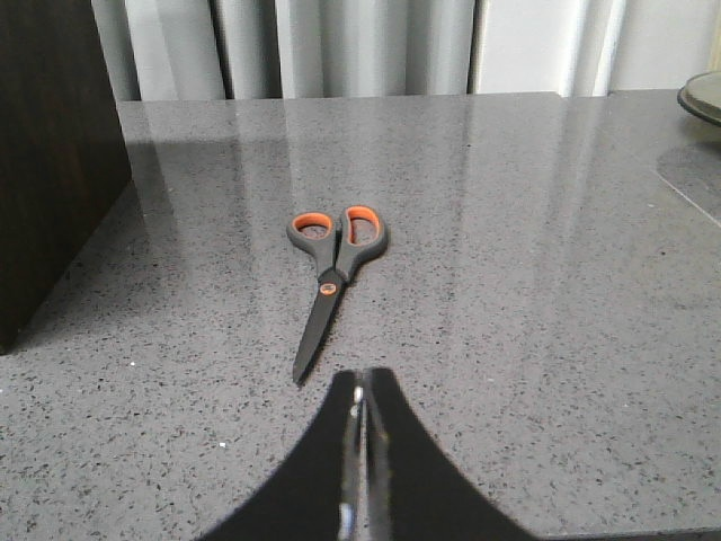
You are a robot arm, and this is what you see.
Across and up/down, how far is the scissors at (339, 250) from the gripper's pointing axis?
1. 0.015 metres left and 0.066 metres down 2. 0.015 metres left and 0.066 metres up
1
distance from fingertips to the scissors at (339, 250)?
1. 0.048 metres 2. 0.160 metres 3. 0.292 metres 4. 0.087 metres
3
